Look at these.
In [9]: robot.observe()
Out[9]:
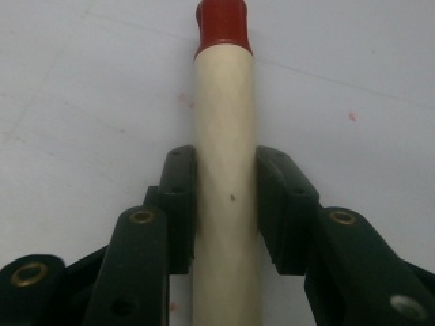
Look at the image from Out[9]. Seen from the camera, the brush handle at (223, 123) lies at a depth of 9.2 cm.
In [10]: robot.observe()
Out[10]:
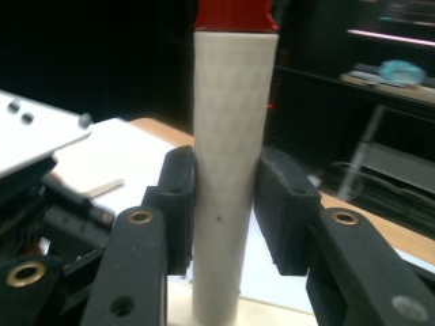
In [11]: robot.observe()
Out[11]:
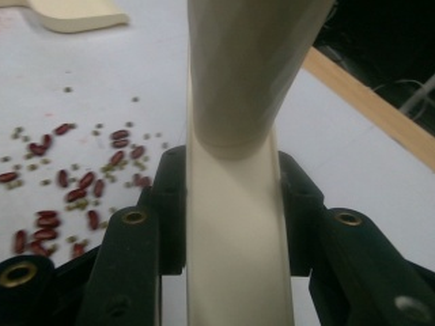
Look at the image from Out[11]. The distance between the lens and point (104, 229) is 20.9 cm.
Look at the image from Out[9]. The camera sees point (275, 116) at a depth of 13.2 cm.
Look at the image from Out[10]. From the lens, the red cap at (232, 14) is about 7.7 cm away.
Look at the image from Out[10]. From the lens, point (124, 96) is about 137.7 cm away.
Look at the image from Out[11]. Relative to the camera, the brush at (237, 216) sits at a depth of 8.3 cm.
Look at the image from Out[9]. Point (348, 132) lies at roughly 13.3 cm from the camera.
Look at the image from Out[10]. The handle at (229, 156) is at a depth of 9.0 cm.
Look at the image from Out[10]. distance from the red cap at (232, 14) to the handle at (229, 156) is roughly 3.9 cm
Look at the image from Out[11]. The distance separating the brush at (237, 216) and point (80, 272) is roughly 4.2 cm.
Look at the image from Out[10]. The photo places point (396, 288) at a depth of 5.4 cm.
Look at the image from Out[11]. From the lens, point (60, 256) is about 19.1 cm away.
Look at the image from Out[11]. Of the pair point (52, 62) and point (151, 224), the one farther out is point (52, 62).
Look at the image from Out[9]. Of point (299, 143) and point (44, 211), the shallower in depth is point (44, 211).
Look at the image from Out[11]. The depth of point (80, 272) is 6.6 cm.
